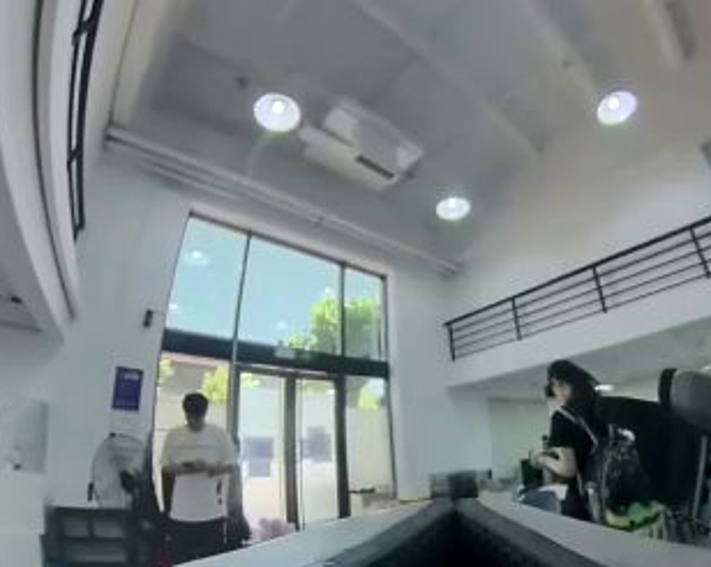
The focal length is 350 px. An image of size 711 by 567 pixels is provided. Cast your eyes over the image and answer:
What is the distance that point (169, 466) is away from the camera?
3.35m

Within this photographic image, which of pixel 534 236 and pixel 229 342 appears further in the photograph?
pixel 534 236

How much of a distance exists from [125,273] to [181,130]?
232.8 centimetres

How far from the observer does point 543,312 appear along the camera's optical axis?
5.21 m

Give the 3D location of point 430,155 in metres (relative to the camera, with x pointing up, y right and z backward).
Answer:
(2.327, 1.265, -6.081)

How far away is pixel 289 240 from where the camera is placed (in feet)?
19.46

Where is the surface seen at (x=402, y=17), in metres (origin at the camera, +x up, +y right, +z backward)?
(3.538, 0.440, -4.124)

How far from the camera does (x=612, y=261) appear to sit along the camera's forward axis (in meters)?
4.38

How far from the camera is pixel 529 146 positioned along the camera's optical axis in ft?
18.70

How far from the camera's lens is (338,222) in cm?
591.6

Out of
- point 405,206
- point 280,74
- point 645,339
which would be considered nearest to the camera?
point 645,339

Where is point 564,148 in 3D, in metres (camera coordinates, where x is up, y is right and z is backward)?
(2.615, 3.667, -5.519)

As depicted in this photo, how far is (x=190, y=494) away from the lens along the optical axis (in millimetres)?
3245

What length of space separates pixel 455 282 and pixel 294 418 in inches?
166.14

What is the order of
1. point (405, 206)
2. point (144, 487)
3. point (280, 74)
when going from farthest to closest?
point (405, 206) > point (280, 74) > point (144, 487)

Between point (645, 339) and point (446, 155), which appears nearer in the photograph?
point (645, 339)

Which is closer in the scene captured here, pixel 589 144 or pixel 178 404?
pixel 178 404

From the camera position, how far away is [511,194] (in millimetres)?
6363

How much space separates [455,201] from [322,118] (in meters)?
2.48

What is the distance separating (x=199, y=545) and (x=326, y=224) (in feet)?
15.83

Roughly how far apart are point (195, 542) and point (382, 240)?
5256mm

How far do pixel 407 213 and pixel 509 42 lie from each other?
12.470 ft

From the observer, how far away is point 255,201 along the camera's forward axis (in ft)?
18.43
